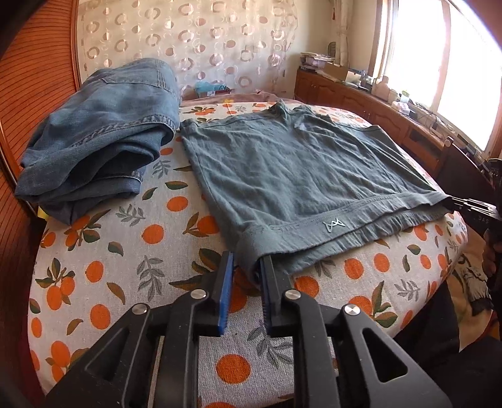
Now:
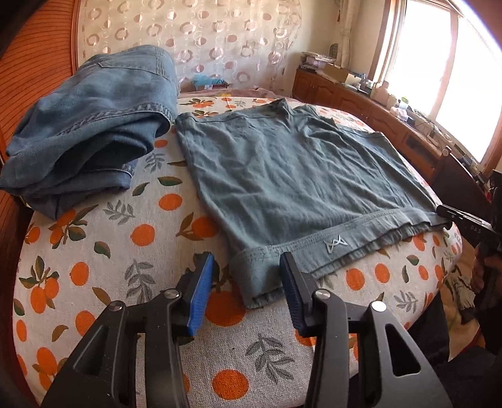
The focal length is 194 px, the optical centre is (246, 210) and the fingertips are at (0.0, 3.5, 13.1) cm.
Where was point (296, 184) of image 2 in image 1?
[294, 176]
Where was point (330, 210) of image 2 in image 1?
[327, 197]
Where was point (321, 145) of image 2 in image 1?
[318, 140]
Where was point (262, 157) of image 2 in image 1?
[261, 155]
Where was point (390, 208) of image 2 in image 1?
[386, 194]
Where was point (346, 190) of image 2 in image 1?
[342, 179]
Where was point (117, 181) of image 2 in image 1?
[128, 187]
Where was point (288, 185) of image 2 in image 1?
[287, 177]
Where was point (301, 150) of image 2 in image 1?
[298, 146]
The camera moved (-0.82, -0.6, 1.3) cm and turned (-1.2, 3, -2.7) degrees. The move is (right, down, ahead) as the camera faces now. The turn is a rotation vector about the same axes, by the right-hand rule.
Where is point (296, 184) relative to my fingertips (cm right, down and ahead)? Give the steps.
In image 1: (294, 176)
Lens distortion: small
With the camera's turn undone = (294, 176) rotated by (1.2, -3, 2.7) degrees = (285, 174)
Parallax in x = 285 − 296 = -11 px
Pixels from centre = 285 − 246 = 39 px
Depth = (focal length × move right − pixels from centre × move ahead) / parallax = (194 × (-0.82) − 39 × 1.3) / (-11) = (-159.08 − 50.7) / (-11) = -209.78 / (-11) = 19.1 cm
Right of the camera ≈ 5.1 cm
Down from the camera ≈ -2.7 cm
Offset = (right, down, depth) − fingertips = (5.1, -2.7, 19.1) − (0.0, 3.5, 13.1) = (5.1, -6.2, 6.0) cm
Between the fingers? no
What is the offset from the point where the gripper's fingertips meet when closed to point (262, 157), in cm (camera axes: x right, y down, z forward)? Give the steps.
In image 1: (261, 155)
Lens distortion: small
With the camera's turn undone = (261, 155) rotated by (1.2, -3, 2.7) degrees = (254, 151)
Parallax in x = 254 − 262 = -8 px, too small to triangulate
Estimated depth ≈ 20.5 cm
Right of the camera ≈ 1.7 cm
Down from the camera ≈ -5.8 cm
Offset = (right, down, depth) − fingertips = (1.7, -5.8, 20.5) − (0.0, 3.5, 13.1) = (1.7, -9.3, 7.4) cm
Between the fingers? no
